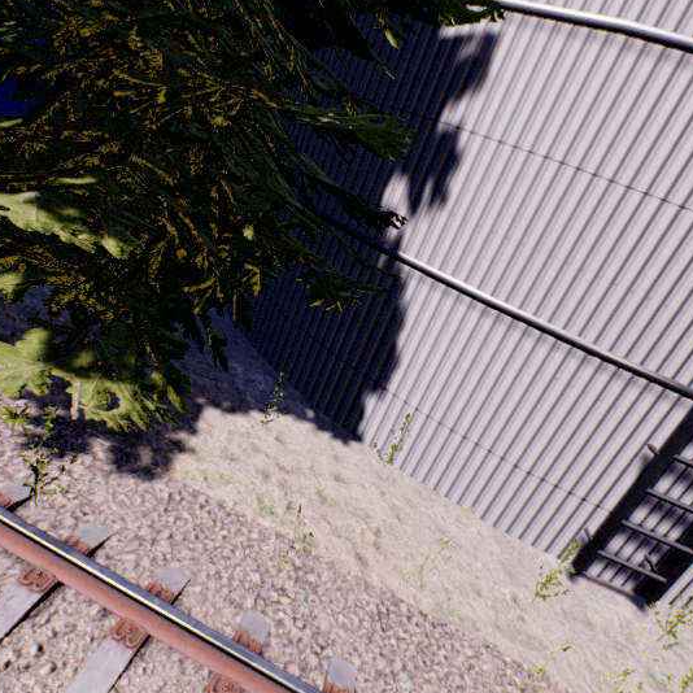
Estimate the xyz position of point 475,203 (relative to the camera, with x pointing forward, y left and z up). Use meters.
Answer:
(5.00, -1.60, 1.79)

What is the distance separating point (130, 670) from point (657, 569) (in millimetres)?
5795

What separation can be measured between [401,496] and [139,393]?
11.6ft

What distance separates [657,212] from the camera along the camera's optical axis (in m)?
4.25

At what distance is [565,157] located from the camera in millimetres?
4436

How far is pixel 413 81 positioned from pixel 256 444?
5.20 meters

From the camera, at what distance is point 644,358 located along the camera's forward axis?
471cm

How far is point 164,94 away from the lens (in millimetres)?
3716

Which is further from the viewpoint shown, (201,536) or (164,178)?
(164,178)

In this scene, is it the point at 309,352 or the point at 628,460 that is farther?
the point at 309,352

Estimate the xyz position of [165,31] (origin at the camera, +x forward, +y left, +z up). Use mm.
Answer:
(4520, 2046, 3569)

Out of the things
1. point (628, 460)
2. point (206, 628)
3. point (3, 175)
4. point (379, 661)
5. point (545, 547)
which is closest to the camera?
point (206, 628)

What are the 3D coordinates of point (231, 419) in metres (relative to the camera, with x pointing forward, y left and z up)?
(5.82, 1.57, -0.98)

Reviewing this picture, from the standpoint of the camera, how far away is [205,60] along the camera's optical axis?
4.41 metres

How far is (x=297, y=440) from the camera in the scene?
5951 millimetres

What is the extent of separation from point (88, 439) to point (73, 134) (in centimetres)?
377

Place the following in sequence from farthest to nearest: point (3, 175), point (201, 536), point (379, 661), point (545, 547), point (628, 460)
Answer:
point (545, 547) → point (628, 460) → point (3, 175) → point (201, 536) → point (379, 661)

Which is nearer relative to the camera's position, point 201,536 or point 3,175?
point 201,536

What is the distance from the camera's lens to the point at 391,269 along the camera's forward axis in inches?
226

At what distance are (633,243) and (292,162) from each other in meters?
3.77

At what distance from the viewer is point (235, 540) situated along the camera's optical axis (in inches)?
164

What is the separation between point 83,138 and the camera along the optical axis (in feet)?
16.8

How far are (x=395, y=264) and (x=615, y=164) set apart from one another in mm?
2754
